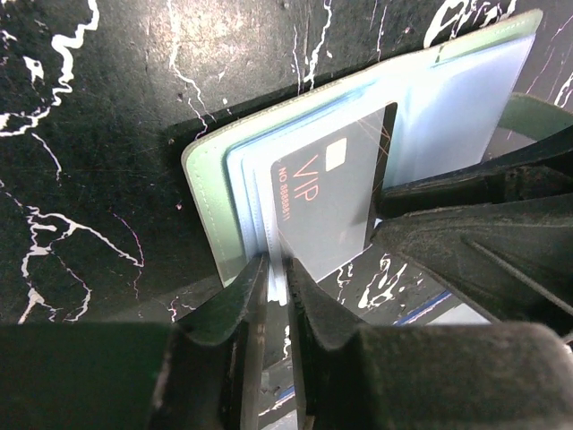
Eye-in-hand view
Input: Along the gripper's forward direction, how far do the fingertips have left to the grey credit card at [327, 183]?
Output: About 0.014 meters
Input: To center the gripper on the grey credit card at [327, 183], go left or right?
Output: Right
